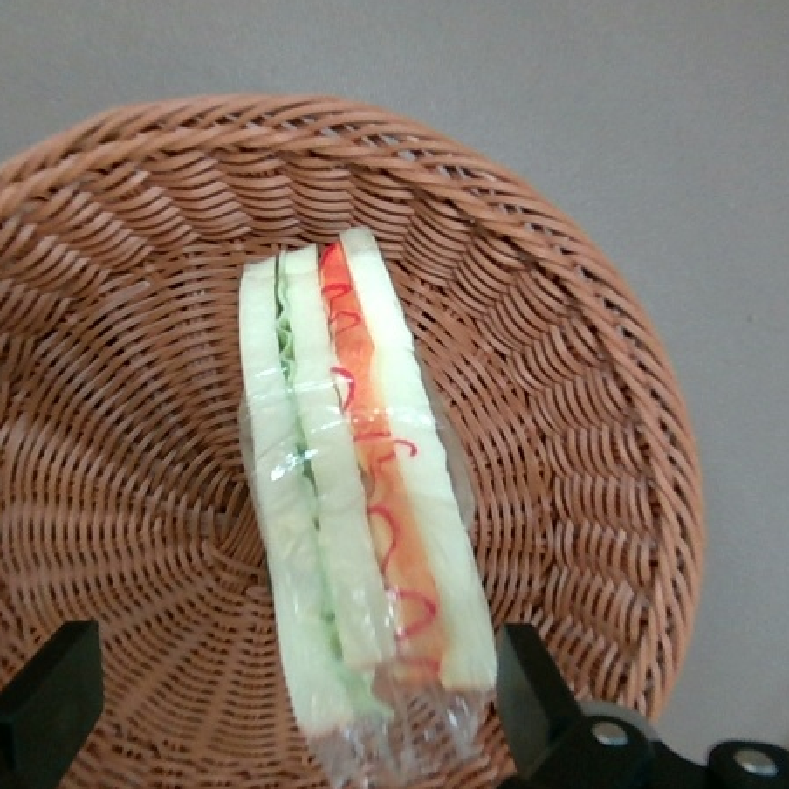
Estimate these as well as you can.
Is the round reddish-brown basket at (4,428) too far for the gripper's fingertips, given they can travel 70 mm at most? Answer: Yes
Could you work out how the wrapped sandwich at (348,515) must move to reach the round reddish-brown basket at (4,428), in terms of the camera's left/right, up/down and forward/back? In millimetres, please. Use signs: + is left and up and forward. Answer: [132, 20, 93]
